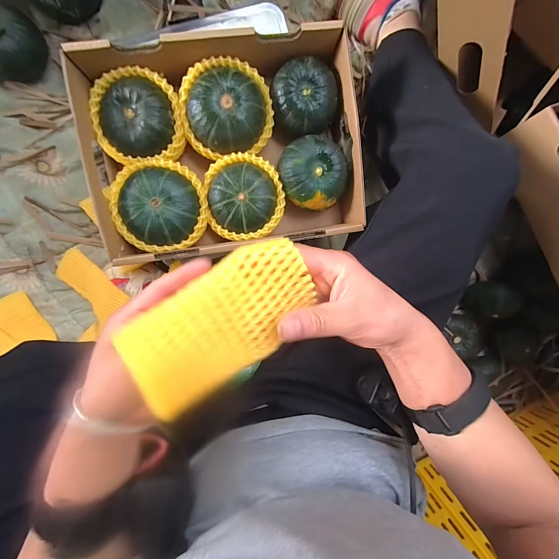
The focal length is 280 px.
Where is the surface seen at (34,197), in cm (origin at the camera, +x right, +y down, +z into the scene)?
(-40.7, -13.6, 46.9)

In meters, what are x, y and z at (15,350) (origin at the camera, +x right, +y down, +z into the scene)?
(-0.346, 0.093, 0.369)

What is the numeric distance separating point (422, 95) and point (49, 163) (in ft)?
1.94

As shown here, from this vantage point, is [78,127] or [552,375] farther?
[552,375]

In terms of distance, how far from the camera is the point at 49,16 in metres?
0.46

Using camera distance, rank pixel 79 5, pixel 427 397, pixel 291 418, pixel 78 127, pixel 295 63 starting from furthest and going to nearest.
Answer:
pixel 79 5, pixel 295 63, pixel 78 127, pixel 291 418, pixel 427 397

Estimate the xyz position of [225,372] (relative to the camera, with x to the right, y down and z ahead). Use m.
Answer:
(-0.038, 0.065, 0.199)

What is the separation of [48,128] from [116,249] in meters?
0.28

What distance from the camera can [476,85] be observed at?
41.5cm

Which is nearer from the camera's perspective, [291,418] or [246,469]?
[246,469]

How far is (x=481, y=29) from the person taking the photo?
356mm

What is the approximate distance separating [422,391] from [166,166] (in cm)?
39.6

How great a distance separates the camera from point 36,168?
1.554 ft

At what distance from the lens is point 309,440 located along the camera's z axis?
281 millimetres

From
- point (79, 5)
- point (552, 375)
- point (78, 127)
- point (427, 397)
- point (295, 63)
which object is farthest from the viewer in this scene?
point (552, 375)

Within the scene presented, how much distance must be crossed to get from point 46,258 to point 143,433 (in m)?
0.42

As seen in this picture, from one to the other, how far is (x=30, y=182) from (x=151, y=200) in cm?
27.2

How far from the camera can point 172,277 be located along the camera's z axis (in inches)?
9.16

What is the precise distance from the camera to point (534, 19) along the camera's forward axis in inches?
15.14

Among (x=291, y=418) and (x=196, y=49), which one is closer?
(x=291, y=418)

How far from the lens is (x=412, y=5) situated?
0.44m

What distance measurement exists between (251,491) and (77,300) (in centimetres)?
44.1

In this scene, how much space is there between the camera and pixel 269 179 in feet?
1.29
